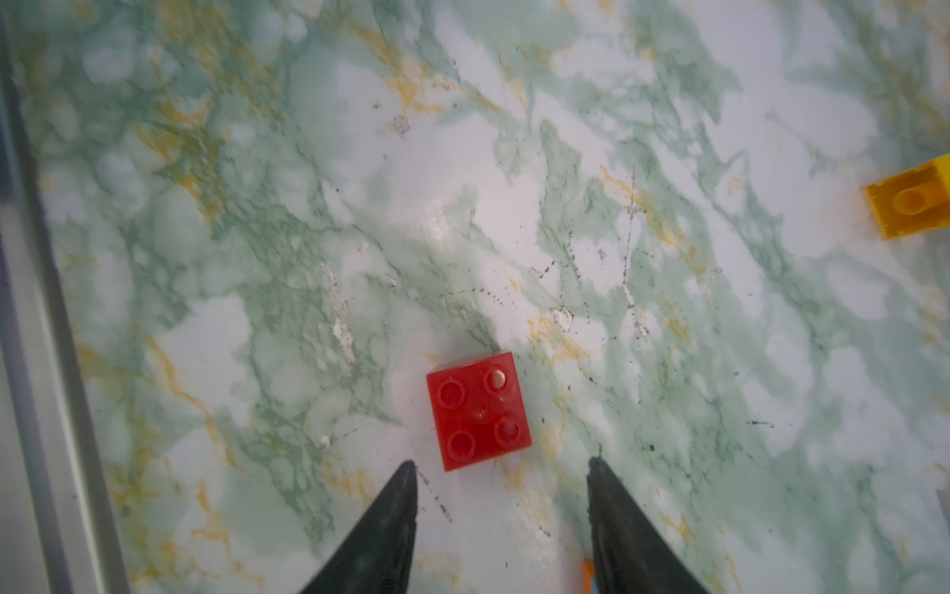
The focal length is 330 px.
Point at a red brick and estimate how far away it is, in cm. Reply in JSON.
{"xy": [478, 408], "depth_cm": 11.8}
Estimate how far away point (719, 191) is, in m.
0.18
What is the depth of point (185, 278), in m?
0.14
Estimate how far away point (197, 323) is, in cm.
14.2
